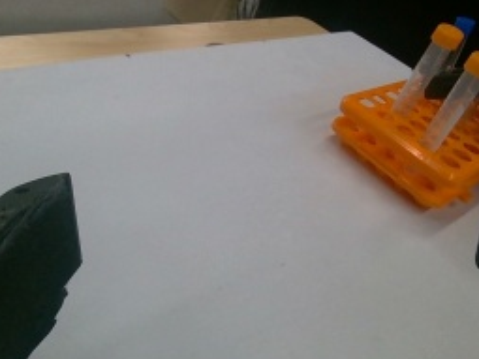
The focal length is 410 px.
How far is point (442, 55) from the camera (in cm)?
32.1
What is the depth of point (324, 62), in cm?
53.8
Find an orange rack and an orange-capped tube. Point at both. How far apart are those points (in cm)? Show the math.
Orange rack: pixel (438, 175), depth ≈ 31.7 cm
Orange-capped tube: pixel (446, 36), depth ≈ 31.1 cm
Gap in the image plane ≈ 10.7 cm
Depth gap = 31.7 − 31.1 = 0.6 cm
Distance = √(gap in the image plane² + depth gap²) = √(10.7² + 0.6²) = 10.7 cm
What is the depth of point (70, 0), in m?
2.00
